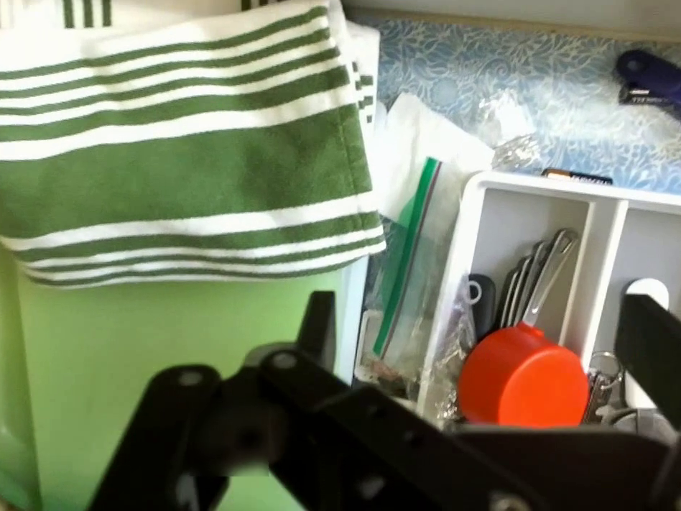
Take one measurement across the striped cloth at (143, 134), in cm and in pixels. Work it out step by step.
Physical size: about 17.0 cm
Edges: (132, 30), (159, 279)
Size in the image = sqrt((159 - 132)^2 + (279 - 30)^2) = 250 px
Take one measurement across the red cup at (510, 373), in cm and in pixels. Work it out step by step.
Physical size: about 9.3 cm
Edges: (462, 370), (587, 380)
Size in the image = sqrt((587 - 462)^2 + (380 - 370)^2) = 125 px
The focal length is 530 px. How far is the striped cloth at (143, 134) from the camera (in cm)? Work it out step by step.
Distance from the camera = focal length * physical size / size in the image = 530 * 17.0 / 250 = 36.0 cm
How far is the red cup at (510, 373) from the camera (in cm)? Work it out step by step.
Distance from the camera = focal length * physical size / size in the image = 530 * 9.3 / 125 = 39.4 cm
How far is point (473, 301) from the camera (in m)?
0.419
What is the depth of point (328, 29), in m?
0.320
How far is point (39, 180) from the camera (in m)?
0.361
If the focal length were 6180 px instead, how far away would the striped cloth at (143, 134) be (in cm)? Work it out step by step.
Distance from the camera = focal length * physical size / size in the image = 6180 * 17.0 / 250 = 420.2 cm
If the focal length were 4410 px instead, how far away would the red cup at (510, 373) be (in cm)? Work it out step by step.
Distance from the camera = focal length * physical size / size in the image = 4410 * 9.3 / 125 = 328.1 cm
